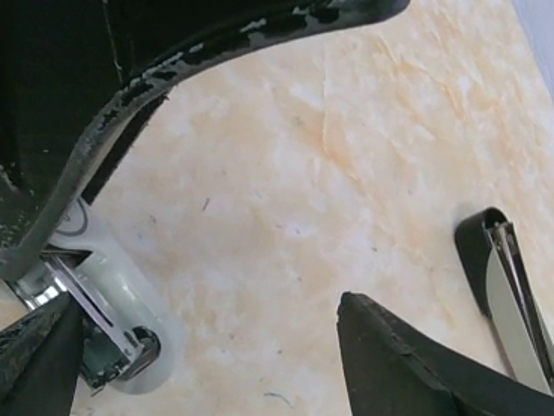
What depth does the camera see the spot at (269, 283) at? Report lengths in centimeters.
Estimated at 31 cm.

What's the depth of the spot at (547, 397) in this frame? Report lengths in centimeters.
Close to 9 cm.

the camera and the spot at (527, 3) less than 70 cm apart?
yes

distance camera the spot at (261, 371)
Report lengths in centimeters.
The spot at (261, 371) sits about 29 cm away.

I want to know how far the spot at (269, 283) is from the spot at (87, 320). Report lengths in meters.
About 0.17 m.

